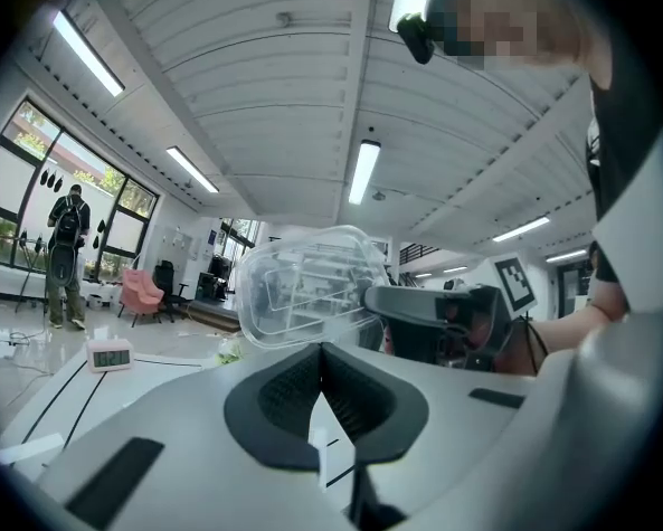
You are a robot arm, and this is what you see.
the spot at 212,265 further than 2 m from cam Yes
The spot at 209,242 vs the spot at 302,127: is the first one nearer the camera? No
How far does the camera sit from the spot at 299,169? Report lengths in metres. 2.36
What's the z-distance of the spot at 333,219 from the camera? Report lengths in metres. 3.75
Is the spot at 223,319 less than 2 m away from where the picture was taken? No
